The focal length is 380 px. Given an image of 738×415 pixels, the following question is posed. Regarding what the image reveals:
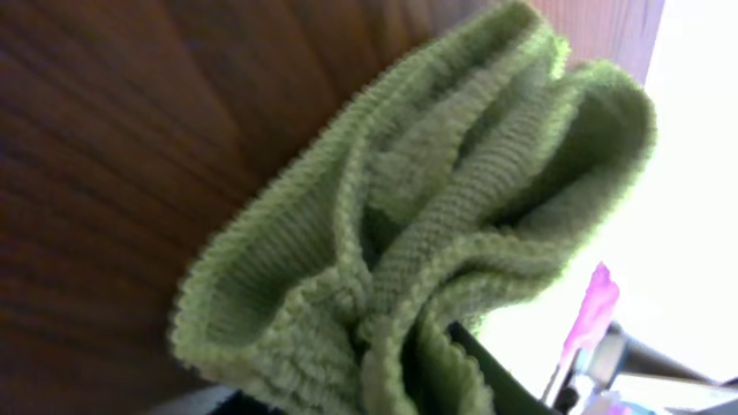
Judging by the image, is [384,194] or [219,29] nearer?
[219,29]

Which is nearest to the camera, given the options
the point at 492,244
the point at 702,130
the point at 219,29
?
the point at 219,29

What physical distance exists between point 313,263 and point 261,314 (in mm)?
13

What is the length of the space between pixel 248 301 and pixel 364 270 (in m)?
0.021

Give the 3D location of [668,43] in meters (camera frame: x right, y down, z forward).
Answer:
(0.295, -0.164, 0.368)

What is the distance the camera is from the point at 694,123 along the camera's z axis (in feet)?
1.428

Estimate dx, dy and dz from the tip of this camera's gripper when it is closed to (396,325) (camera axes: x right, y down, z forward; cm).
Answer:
(0.5, -1.3, -2.8)

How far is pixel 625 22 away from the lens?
0.760ft

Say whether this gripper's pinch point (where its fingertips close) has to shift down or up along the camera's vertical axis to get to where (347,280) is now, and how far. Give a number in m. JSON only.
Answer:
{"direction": "up", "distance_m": 0.021}

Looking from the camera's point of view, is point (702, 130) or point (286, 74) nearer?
point (286, 74)

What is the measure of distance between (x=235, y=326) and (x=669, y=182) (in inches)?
25.70

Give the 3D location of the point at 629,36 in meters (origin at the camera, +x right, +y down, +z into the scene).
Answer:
(0.174, -0.116, 0.250)

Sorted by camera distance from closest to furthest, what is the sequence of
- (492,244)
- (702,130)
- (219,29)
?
1. (219,29)
2. (492,244)
3. (702,130)

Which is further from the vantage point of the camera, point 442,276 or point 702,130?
point 702,130

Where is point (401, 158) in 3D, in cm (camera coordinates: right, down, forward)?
(0.6, -1.0, 7.6)

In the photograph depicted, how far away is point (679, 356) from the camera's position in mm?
1075

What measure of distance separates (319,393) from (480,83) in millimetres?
68

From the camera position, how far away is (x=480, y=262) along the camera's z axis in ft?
0.244

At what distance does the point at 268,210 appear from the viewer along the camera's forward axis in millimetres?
66

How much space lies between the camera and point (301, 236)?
7.0cm

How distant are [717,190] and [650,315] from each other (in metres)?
0.573

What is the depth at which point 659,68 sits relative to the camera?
393 millimetres

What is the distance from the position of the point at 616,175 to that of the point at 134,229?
0.089 metres

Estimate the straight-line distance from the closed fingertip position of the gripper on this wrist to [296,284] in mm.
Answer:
34

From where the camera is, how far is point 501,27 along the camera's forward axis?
0.275 ft

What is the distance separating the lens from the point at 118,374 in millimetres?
61

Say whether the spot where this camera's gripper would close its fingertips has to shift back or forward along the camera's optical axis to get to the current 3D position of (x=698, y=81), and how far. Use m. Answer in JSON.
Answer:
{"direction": "forward", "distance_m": 0.295}
